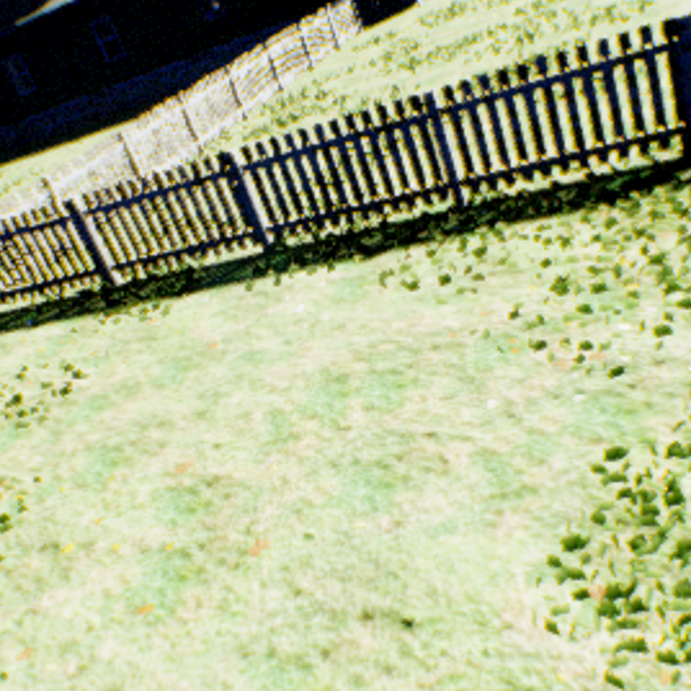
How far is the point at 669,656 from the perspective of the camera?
3.39 meters

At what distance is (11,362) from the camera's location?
10.0 metres

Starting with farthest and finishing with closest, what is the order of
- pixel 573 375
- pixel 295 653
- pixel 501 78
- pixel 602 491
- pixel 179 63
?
pixel 179 63 > pixel 501 78 > pixel 573 375 > pixel 602 491 > pixel 295 653

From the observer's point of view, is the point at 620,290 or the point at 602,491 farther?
the point at 620,290

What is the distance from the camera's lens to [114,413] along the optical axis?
7.58 meters

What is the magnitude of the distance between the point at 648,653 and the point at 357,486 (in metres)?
2.19

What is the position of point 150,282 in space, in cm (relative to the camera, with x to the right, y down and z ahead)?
(-261, -83, 1099)

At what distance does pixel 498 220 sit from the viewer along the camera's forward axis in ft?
28.1

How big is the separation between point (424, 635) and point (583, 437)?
5.43ft

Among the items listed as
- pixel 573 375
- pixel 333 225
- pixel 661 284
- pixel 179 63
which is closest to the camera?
pixel 573 375

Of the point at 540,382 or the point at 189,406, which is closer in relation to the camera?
the point at 540,382

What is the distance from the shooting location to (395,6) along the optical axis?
29.9m

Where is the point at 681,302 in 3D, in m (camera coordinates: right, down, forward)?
(2.32, -0.29, 5.81)

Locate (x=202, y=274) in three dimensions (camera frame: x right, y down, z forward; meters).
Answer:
(-1.83, -0.89, 10.48)

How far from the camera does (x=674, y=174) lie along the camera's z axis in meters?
7.89

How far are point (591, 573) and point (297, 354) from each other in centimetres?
388

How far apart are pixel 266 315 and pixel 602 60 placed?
410 centimetres

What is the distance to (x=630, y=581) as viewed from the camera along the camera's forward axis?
12.6 feet

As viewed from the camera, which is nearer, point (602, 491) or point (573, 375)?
point (602, 491)

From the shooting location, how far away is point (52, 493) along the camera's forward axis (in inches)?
259

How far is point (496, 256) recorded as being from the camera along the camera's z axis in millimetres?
7771

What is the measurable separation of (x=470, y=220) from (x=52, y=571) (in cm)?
542

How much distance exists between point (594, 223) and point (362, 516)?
4089 mm
